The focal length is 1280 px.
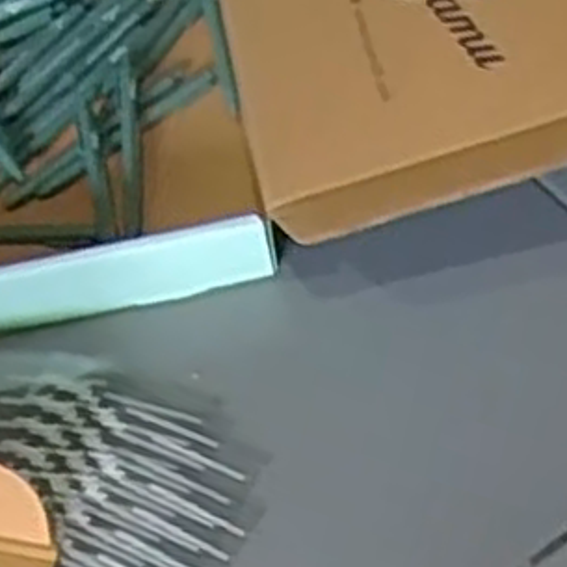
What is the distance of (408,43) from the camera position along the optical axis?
0.73 m

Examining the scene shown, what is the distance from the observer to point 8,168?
77.8cm

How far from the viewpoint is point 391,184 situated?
2.180 ft

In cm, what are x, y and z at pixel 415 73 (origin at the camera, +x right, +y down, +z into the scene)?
(7.5, -11.9, 71.5)

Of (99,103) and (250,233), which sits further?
(99,103)

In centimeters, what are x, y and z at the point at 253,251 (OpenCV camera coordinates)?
(-1.6, -1.7, 69.7)

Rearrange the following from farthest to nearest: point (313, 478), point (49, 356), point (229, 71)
point (229, 71)
point (49, 356)
point (313, 478)

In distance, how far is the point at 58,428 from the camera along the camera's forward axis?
682mm

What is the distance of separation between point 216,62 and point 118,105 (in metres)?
0.07

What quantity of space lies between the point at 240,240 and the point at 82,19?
0.823ft

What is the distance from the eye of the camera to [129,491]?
65.4 centimetres

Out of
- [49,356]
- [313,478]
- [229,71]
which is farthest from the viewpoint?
[229,71]

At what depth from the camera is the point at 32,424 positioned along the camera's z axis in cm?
68.7

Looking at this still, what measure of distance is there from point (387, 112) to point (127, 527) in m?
0.26

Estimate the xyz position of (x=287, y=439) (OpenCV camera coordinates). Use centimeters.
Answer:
(0.2, 8.0, 66.0)

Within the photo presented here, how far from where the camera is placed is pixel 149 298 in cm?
71.9

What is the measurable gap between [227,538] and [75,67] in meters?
0.34

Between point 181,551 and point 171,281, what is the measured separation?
0.16 meters

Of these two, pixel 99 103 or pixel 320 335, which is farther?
pixel 99 103

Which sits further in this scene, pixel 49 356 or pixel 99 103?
pixel 99 103

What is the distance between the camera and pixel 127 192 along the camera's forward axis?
78.7cm

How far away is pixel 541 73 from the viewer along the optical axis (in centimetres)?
68.3

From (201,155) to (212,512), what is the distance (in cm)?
24.4
